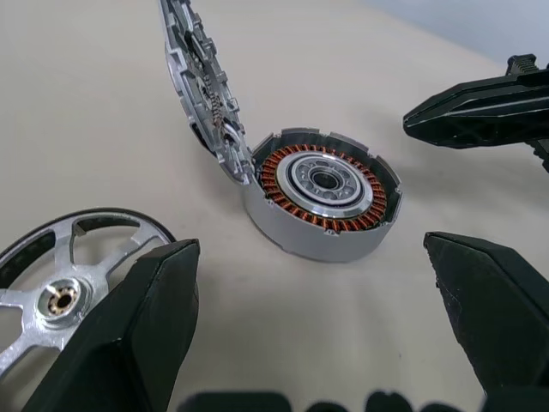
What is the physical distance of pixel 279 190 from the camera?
0.173 meters

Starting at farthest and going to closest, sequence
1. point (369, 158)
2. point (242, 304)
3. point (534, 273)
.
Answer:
point (369, 158) → point (242, 304) → point (534, 273)

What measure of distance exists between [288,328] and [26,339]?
0.307 feet

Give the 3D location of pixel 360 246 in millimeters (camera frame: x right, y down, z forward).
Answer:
(43, 20, 171)

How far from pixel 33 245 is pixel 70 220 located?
16 millimetres

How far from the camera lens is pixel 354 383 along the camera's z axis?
0.139 metres

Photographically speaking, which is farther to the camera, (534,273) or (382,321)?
(382,321)

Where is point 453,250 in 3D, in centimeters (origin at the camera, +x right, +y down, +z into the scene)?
(4.6, 1.1, 8.8)

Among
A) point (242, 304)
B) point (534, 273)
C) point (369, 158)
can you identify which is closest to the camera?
point (534, 273)

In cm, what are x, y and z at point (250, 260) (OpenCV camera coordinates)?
(-1.2, 2.6, 16.6)

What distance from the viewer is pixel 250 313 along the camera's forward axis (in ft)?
0.480

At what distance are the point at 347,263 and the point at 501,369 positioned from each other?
11.4 centimetres

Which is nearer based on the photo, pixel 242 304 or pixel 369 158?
pixel 242 304

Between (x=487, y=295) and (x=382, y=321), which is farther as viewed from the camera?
(x=382, y=321)

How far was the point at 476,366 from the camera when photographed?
0.077 m

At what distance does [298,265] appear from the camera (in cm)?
17.3

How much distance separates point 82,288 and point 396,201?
0.499ft

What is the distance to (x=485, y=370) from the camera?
0.243 ft

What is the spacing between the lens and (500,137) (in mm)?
165

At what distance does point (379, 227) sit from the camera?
16.7 cm

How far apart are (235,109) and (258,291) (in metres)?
0.092

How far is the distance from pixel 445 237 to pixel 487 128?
3.92 inches

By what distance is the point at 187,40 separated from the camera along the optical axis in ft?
0.435
